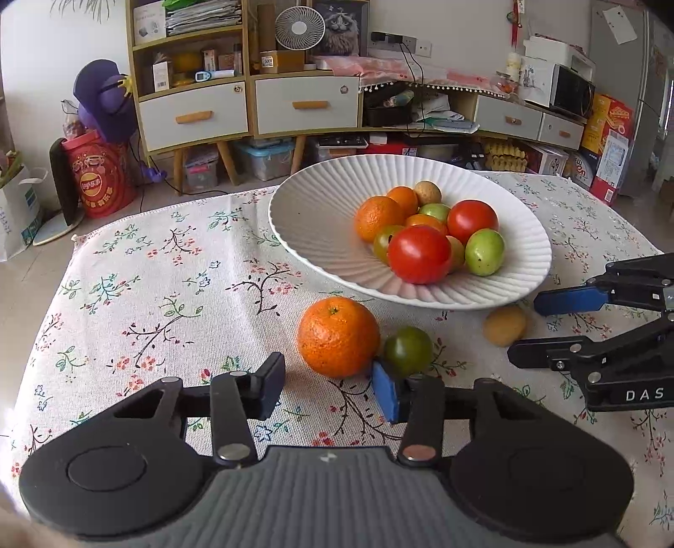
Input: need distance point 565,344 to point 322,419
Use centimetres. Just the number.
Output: 13.3
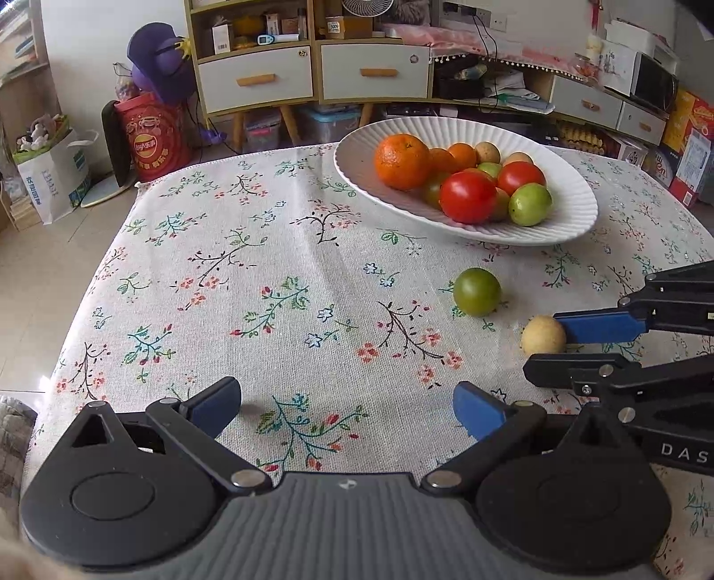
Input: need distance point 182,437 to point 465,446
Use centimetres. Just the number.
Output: 11.5
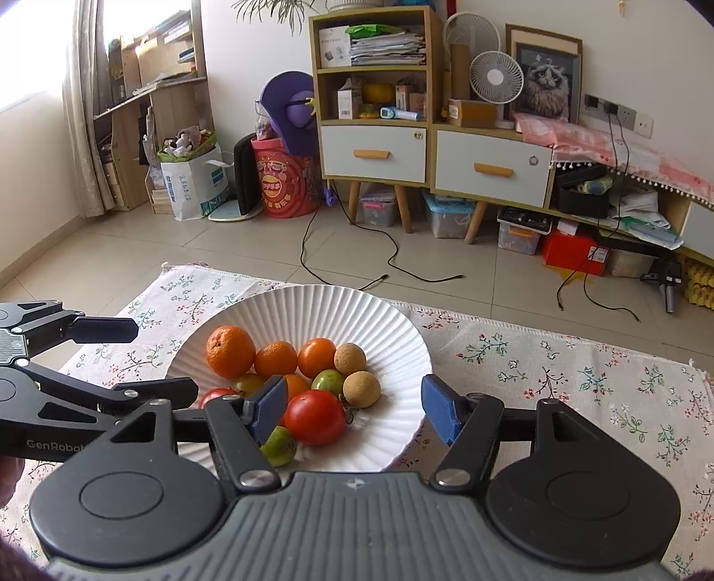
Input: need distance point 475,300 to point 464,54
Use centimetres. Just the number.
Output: 77.4
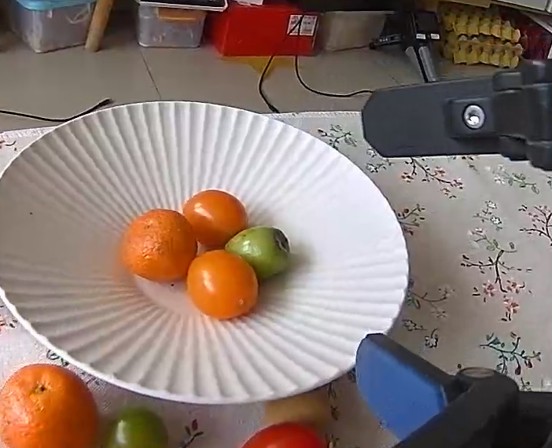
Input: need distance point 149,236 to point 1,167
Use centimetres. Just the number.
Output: 13.4
